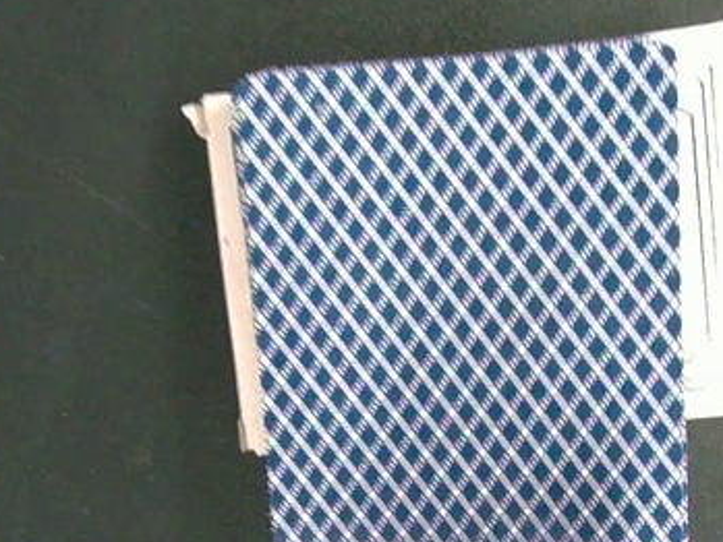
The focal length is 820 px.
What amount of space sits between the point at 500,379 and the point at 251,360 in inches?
1.80

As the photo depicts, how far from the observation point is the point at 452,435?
12.2 centimetres

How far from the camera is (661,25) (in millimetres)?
149

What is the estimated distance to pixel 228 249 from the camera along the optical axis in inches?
5.65

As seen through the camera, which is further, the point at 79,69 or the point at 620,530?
the point at 79,69

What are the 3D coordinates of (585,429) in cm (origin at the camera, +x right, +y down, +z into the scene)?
(3.3, 2.3, 11.8)

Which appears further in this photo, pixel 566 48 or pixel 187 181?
pixel 187 181

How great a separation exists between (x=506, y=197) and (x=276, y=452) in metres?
0.052

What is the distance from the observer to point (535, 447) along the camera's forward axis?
12.0 cm

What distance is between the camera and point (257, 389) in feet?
0.468

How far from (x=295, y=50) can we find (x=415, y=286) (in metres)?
0.061

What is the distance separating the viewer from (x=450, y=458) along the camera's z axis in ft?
0.401

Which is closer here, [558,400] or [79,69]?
[558,400]

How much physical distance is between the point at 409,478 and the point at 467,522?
0.011 m

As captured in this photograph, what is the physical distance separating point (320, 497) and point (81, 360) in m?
0.070

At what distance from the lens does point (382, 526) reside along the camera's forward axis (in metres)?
0.124

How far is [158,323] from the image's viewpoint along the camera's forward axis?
166 millimetres

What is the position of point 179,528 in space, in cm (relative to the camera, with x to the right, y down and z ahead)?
(-3.8, 5.4, 16.9)

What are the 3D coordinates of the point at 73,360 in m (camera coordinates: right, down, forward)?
(-0.060, 0.019, 0.169)

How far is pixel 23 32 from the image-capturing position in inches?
6.44
